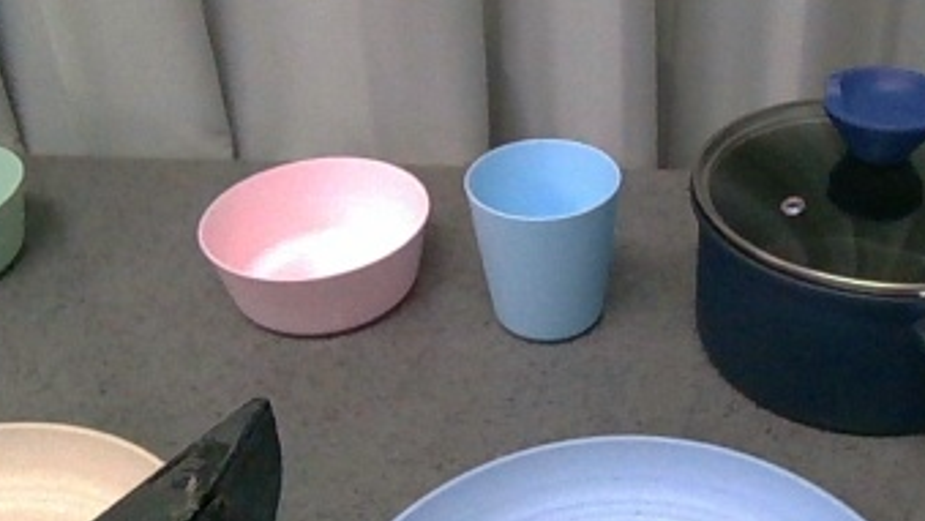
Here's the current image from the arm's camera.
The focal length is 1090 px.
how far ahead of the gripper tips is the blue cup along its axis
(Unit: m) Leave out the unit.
0.362
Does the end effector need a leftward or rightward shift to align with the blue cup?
left
